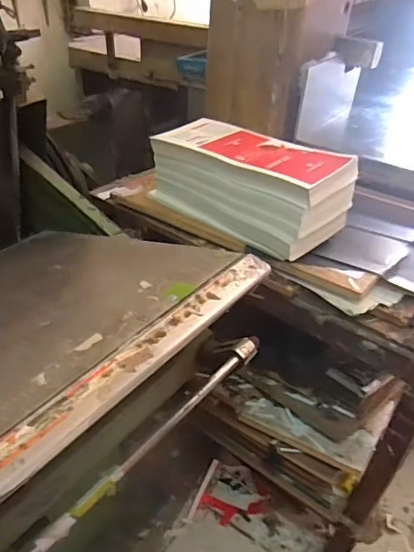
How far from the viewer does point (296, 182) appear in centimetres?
83.0

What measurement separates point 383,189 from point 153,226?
55.3cm

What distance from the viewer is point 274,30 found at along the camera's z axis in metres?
1.15

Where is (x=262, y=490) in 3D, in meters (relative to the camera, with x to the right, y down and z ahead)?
(0.160, 0.627, 1.289)

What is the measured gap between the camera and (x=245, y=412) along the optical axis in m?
1.07

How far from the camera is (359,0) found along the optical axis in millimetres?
1626

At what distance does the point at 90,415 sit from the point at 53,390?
53 millimetres

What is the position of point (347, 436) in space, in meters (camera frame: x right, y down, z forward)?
(0.312, 0.358, 1.008)

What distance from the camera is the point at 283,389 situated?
3.569 ft

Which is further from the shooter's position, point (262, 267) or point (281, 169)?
point (281, 169)

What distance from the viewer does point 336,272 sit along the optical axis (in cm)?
85.8

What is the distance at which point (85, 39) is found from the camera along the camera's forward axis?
2231mm

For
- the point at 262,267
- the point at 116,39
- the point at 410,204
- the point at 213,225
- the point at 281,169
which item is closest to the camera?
the point at 262,267

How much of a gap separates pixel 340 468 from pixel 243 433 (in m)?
0.24

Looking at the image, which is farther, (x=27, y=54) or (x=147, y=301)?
(x=27, y=54)

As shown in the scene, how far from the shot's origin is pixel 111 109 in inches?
86.87

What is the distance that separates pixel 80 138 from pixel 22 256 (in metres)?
1.54

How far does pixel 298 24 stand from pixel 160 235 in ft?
1.97

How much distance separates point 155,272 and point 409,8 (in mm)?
1839

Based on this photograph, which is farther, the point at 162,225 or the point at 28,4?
the point at 28,4

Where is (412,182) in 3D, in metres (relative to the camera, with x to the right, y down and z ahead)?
(0.469, -0.211, 1.099)

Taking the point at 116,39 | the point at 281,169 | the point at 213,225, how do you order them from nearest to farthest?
the point at 281,169 < the point at 213,225 < the point at 116,39

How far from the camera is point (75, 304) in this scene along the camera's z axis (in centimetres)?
63.1
